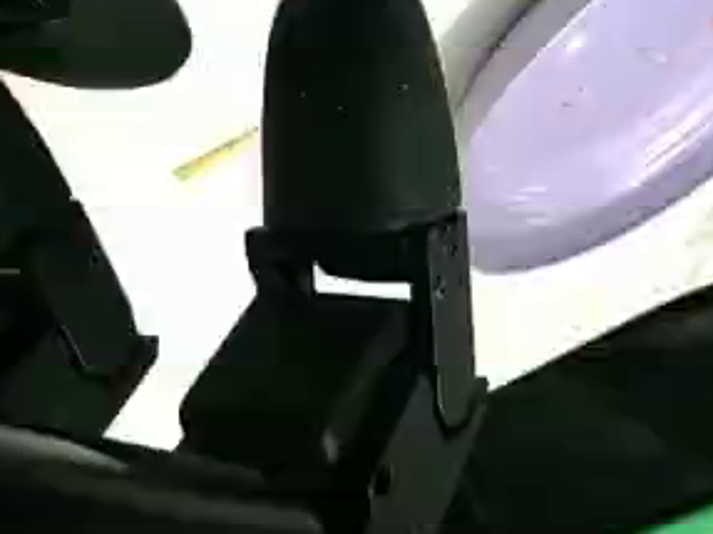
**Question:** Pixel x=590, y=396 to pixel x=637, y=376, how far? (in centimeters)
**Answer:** 5.9 centimeters.

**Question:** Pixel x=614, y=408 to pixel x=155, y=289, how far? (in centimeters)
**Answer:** 75.9 centimeters.

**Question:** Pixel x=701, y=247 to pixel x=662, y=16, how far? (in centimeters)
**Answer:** 28.4 centimeters.

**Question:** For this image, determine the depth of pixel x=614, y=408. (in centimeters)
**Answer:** 101.1 centimeters.

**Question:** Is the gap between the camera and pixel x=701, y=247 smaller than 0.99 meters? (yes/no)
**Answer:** Yes.

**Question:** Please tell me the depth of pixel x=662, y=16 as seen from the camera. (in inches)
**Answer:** 14.1 inches.

